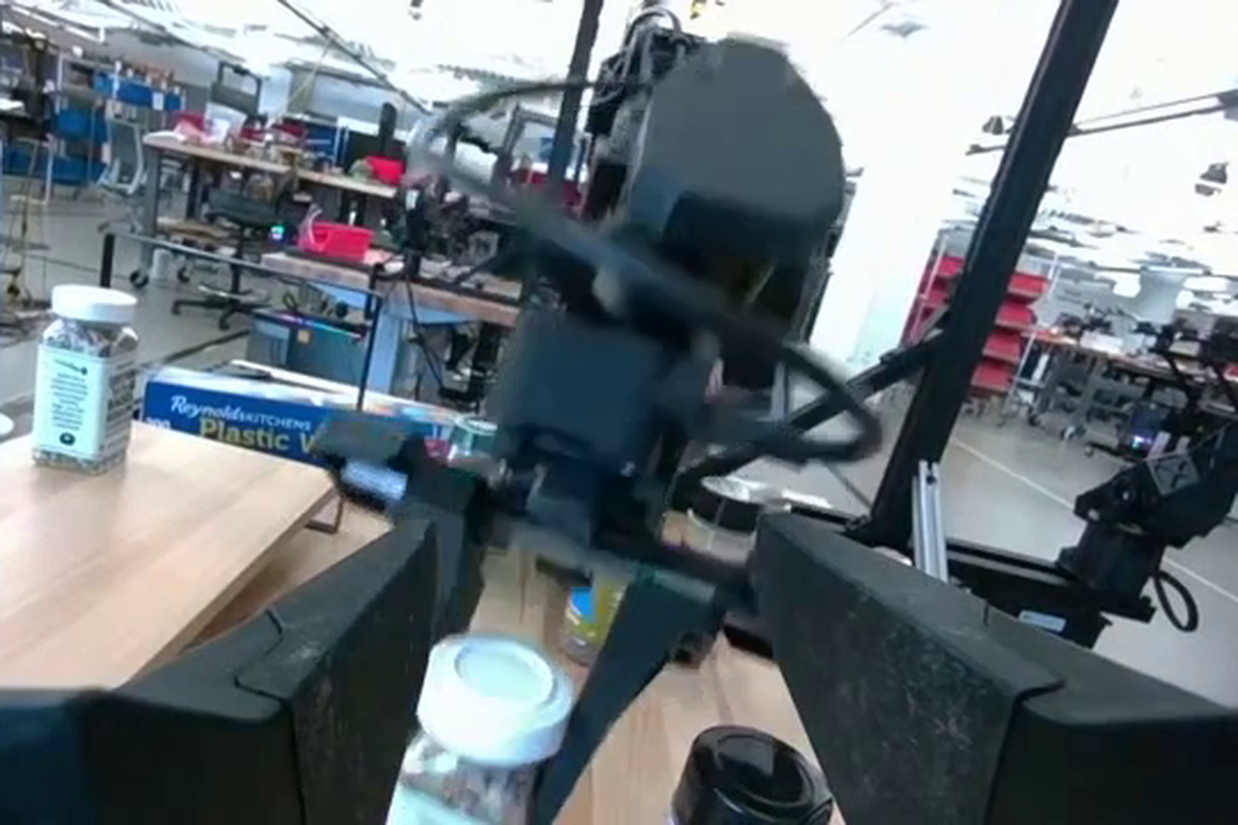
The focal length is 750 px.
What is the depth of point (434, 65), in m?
4.524
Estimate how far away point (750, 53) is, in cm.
21.5
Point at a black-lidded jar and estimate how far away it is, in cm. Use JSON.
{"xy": [753, 782], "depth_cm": 22.4}
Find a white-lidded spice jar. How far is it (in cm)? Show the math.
Position in the image: (90, 342)
Endpoints: (79, 470), (92, 287)
Apparent span = sqrt((92 - 79)**2 + (470 - 287)**2) = 183 px
Real span ~ 11.3 cm
Distance = focal length * real span / apparent span = 750 * 11.3 / 183 = 46.3 cm
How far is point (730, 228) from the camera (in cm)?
19.7
